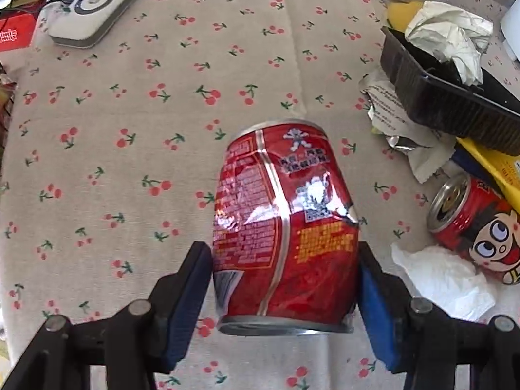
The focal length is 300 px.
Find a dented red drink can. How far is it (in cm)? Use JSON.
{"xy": [285, 221], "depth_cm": 9.5}
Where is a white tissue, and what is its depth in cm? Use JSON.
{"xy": [450, 32], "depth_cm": 17.0}
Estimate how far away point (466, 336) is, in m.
0.063
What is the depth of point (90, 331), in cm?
6.5
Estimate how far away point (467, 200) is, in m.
0.155
